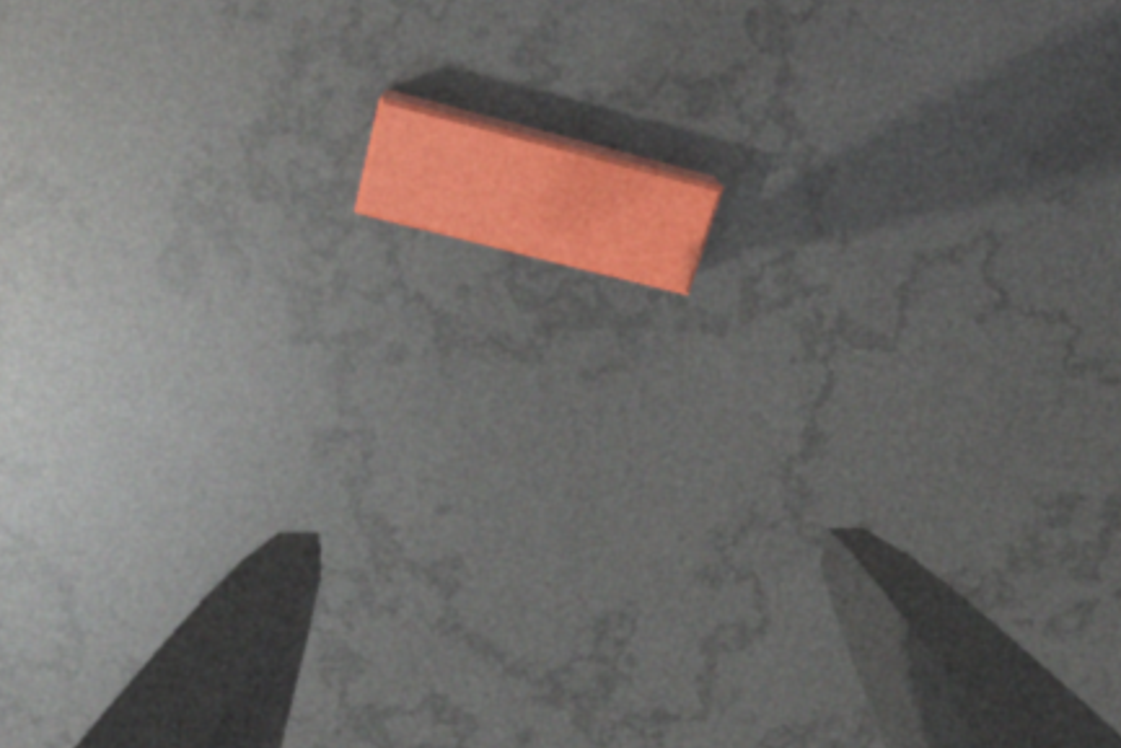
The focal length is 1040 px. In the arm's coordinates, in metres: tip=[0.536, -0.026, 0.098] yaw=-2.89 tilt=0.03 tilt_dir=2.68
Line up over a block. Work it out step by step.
Block: at (537, 192)
Going straight down, the gripper lands at: (548, 363)
Offset right in the image ≈ -0.004 m
Offset up in the image ≈ 0.045 m
Image right, in the arm's axes = (cos(yaw), sin(yaw)) = (cos(-2.89), sin(-2.89)) = (-0.969, -0.249)
Image up, in the arm's axes = (-sin(yaw), cos(yaw)) = (0.249, -0.969)
Move = offset right × image right + offset up × image up = -0.004 × (-0.969, -0.249) + 0.045 × (0.249, -0.969) = (0.015, -0.043) m
Goal = tip + move = (0.536, -0.026) + (0.015, -0.043) = (0.551, -0.069) m
Length of the move = √(0.015² + (-0.043)²) = 0.046 m
Lined up to begin with (within 0.02 m)? 0.046 ≥ 0.02, so no
